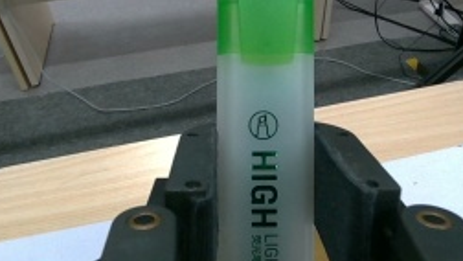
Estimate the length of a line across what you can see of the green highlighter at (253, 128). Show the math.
Actual size: about 2.2 cm
Opposite edges: (217, 128), (313, 128)
Size in pixels = 313 - 217 = 96 px
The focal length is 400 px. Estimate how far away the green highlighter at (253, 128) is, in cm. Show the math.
Depth = focal length * actual size / size in pixels = 400 * 2.2 / 96 = 9.2 cm
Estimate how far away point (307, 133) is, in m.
0.091
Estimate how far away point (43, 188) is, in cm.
33.4
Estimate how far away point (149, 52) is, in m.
1.725
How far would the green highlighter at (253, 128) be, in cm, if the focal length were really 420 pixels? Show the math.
Depth = focal length * actual size / size in pixels = 420 * 2.2 / 96 = 9.6 cm
